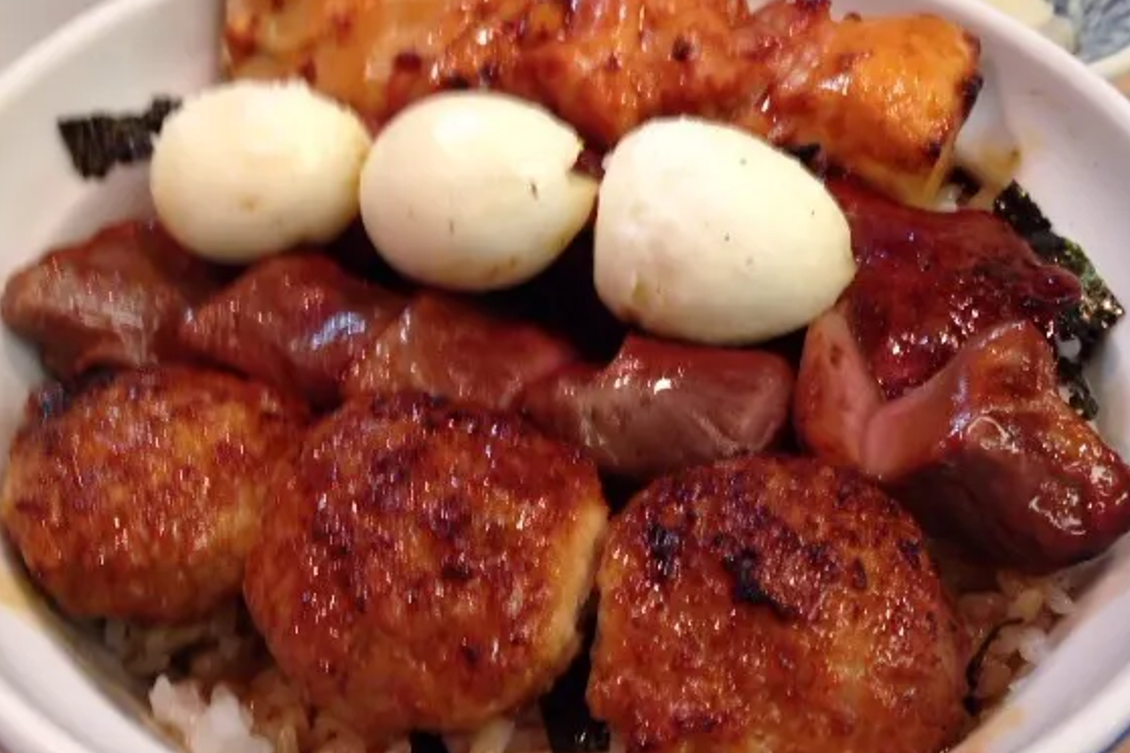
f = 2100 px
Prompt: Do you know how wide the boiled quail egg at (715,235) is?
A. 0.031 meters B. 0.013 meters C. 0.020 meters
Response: A

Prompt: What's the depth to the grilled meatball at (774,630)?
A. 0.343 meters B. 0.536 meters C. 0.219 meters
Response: C

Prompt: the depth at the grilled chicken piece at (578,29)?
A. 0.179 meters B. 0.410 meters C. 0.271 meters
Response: C

